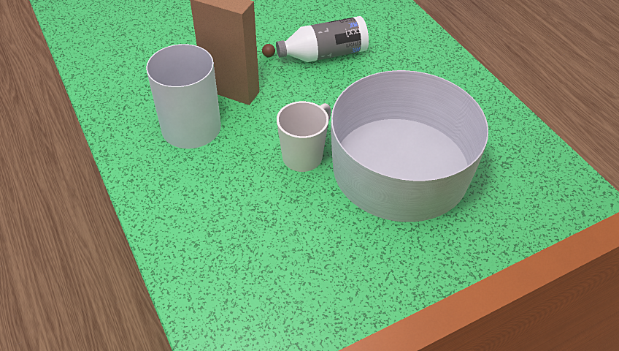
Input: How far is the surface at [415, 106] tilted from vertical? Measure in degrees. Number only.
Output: 5
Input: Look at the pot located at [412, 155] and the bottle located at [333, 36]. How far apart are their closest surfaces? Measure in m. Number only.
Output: 0.16
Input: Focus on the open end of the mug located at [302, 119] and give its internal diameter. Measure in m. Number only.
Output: 0.07
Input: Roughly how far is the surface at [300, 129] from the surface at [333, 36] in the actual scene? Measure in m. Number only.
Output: 0.23
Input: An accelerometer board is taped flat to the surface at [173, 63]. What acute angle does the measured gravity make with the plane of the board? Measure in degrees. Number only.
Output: 0
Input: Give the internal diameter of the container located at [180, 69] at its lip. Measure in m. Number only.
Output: 0.10
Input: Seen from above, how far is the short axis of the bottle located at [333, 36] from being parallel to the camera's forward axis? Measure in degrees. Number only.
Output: 18
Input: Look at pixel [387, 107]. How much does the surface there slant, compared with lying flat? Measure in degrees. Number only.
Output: 85
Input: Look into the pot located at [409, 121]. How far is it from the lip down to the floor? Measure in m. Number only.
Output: 0.10
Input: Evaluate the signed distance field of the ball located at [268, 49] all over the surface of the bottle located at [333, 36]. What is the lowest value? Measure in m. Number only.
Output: 0.01
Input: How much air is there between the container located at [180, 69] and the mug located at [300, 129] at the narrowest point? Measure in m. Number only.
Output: 0.11
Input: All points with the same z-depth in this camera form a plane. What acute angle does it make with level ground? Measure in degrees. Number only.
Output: 41
